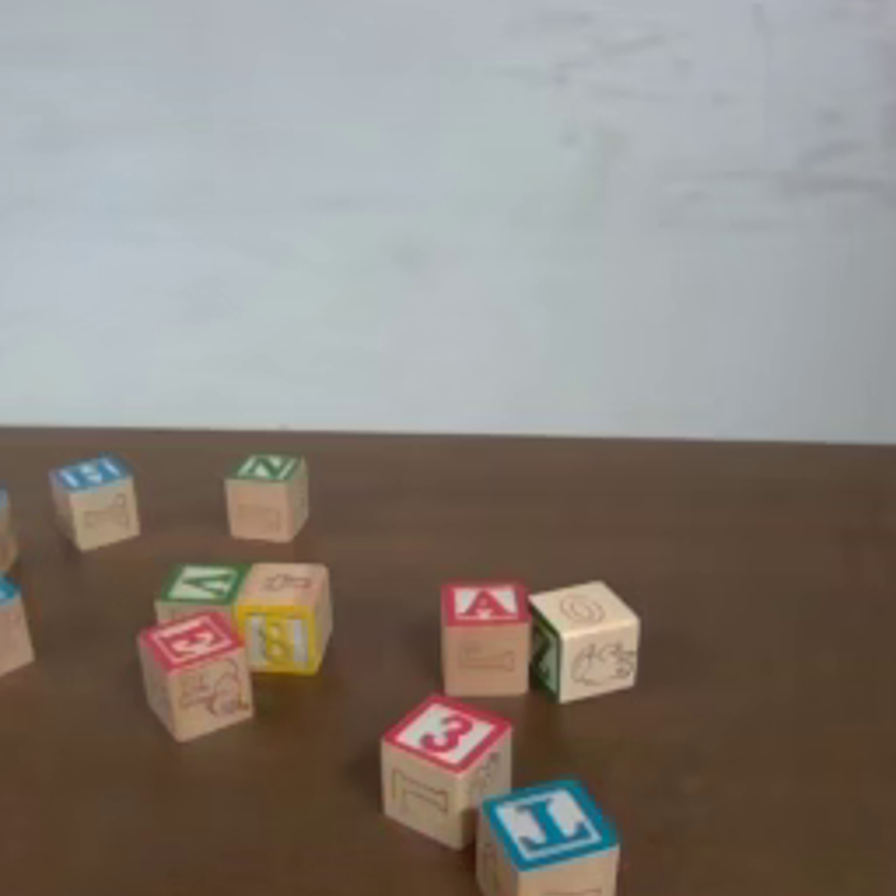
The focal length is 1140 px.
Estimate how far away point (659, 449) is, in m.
0.598
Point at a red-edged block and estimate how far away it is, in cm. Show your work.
Position in the image: (442, 750)
Endpoints: (413, 828), (472, 709)
Apparent size = √((472 - 413)² + (828 - 709)²) = 133 px
Actual size ≈ 4.1 cm
Depth = focal length × actual size / apparent size = 1140 × 4.1 / 133 = 35.1 cm
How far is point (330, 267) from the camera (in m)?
0.592
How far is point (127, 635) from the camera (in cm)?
46.2
